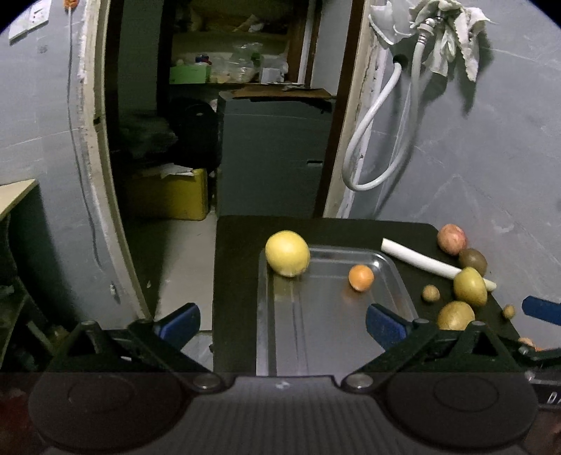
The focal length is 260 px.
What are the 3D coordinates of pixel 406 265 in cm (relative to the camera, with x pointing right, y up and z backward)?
(21.0, -4.0, -40.7)

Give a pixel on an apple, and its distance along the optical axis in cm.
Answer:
(451, 239), 42.7 cm

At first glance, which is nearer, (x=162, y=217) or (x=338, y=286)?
(x=338, y=286)

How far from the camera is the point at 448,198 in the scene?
493 mm

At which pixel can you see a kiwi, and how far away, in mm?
[472, 261], 381 mm

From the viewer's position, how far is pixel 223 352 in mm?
250

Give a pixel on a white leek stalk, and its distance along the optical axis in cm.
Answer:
(421, 261), 39.0 cm

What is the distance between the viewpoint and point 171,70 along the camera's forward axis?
131.8cm

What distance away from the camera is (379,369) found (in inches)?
2.56

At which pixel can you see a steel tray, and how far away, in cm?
(302, 343), 27.1 cm

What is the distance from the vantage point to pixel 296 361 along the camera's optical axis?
0.25 metres

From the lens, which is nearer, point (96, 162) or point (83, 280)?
point (96, 162)

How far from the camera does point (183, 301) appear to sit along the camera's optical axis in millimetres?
1156

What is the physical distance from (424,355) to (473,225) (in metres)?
0.49

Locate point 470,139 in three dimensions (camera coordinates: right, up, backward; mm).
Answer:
(390, 213, -405)

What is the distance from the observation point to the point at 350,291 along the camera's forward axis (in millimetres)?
344

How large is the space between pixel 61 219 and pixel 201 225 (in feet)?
3.47

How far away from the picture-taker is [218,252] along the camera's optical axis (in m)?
0.37

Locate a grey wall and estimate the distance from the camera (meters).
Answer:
(491, 175), 0.367 meters

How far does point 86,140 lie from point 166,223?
1141mm

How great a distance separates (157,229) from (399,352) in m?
1.71

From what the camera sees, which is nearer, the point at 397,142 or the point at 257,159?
the point at 397,142

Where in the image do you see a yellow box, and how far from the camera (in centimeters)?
(168,193), 149.7 centimeters
